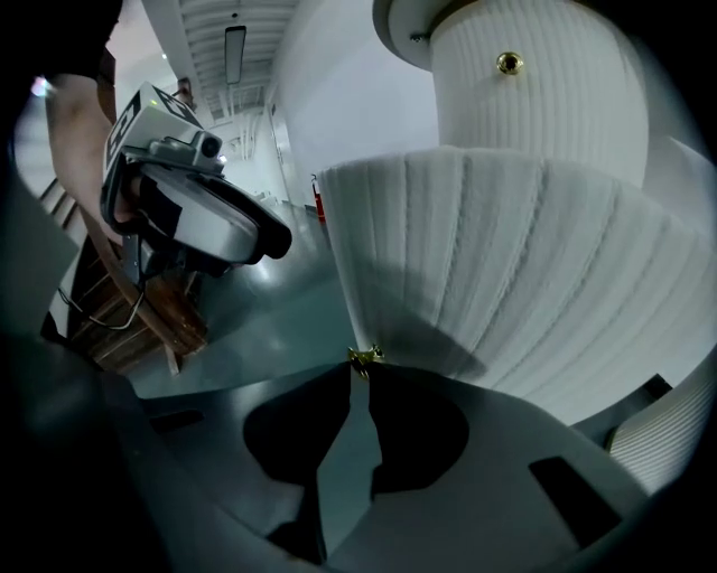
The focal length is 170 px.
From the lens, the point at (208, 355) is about 55 cm away.
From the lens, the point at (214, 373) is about 48 cm away.
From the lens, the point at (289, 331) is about 63 cm away.
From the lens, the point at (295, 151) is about 188 cm away.
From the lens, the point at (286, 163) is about 242 cm away.
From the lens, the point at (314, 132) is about 132 cm away.
